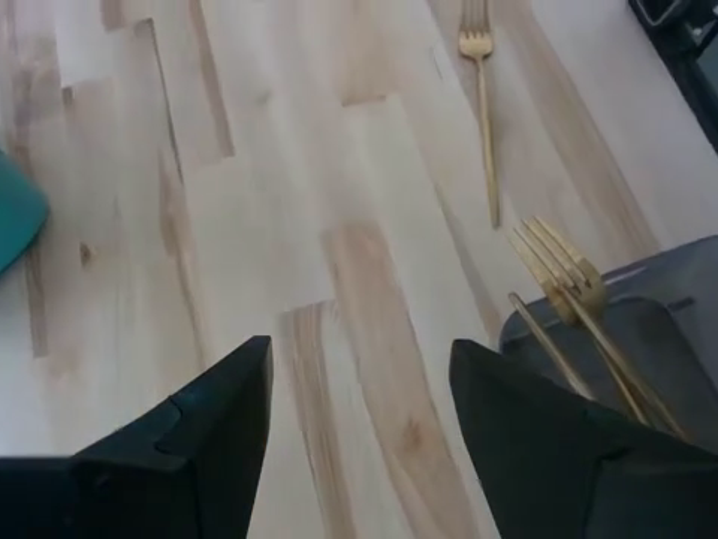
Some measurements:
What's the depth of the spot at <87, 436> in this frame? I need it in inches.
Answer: 12.1 in
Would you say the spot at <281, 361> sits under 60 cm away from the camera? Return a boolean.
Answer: true
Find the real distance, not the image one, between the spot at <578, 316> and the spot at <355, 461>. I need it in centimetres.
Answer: 15.5 cm
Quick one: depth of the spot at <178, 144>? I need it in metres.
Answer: 0.366 m
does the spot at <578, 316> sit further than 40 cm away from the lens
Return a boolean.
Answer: false
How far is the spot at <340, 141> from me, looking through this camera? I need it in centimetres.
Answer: 36.1 cm
